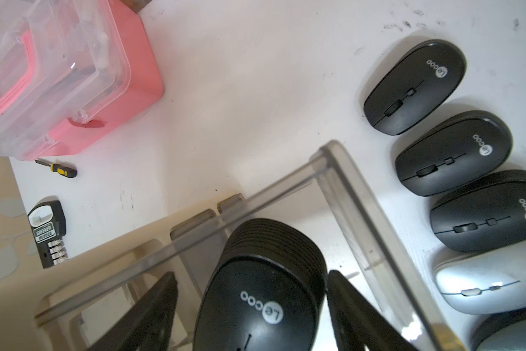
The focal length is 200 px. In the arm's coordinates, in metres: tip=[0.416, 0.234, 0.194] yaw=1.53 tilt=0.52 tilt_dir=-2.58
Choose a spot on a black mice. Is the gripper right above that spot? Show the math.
Black mice: at (424, 77)
Where the gripper would land: (249, 285)
Gap right in the picture ≈ 0.130 m
Gap up in the picture ≈ 0.134 m
Picture right, in the arm's axes = (cos(yaw), sin(yaw)) = (cos(1.53), sin(1.53)) = (0.041, 0.999)
Picture up, in the arm's axes = (-sin(yaw), cos(yaw)) = (-0.999, 0.041)
Move = gap right × picture right + gap up × picture up = 0.130 × (0.041, 0.999) + 0.134 × (-0.999, 0.041) = (-0.129, 0.135) m
New position = tip + move = (0.416, 0.234) + (-0.129, 0.135) = (0.287, 0.369) m
Length of the move = √((-0.129)² + 0.135²) = 0.187 m
Lined up (within 0.02 m)? 0.187 ≥ 0.02, so no
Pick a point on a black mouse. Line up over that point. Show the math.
Black mouse: at (479, 217)
Where the gripper would land: (249, 285)
Gap right in the picture ≈ 0.182 m
Gap up in the picture ≈ 0.008 m
Picture right, in the arm's axes = (cos(yaw), sin(yaw)) = (cos(1.53), sin(1.53)) = (0.041, 0.999)
Picture up, in the arm's axes = (-sin(yaw), cos(yaw)) = (-0.999, 0.041)
Move = gap right × picture right + gap up × picture up = 0.182 × (0.041, 0.999) + 0.008 × (-0.999, 0.041) = (-0.001, 0.182) m
New position = tip + move = (0.416, 0.234) + (-0.001, 0.182) = (0.415, 0.416) m
Length of the move = √((-0.001)² + 0.182²) = 0.182 m
Lined up already (within 0.02 m)? 0.182 ≥ 0.02, so no
